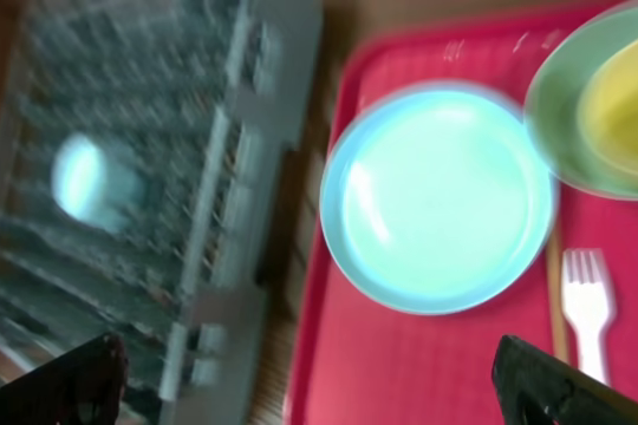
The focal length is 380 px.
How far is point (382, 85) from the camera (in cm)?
36.3
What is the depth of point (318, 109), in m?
0.40
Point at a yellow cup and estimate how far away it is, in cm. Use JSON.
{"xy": [635, 105], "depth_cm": 20.2}
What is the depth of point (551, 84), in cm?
24.8
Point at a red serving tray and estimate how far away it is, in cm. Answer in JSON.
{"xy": [392, 367], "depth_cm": 32.2}
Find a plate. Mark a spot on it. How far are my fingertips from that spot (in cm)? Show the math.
Where the fingertips would meet: at (308, 352), depth: about 9.5 cm
Plate: at (437, 184), depth: about 32.0 cm
Forward = object depth - fingertip depth = 32.0 - 9.5 = 22.5 cm
Right of the fingertips: about 10.7 cm
Down from the fingertips: about -5.7 cm
Total distance = sqrt(forward^2 + right^2 + down^2) = sqrt(22.5^2 + 10.7^2 + (-5.7)^2) = 25.6 cm
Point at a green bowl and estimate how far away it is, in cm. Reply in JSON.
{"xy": [616, 28], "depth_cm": 23.3}
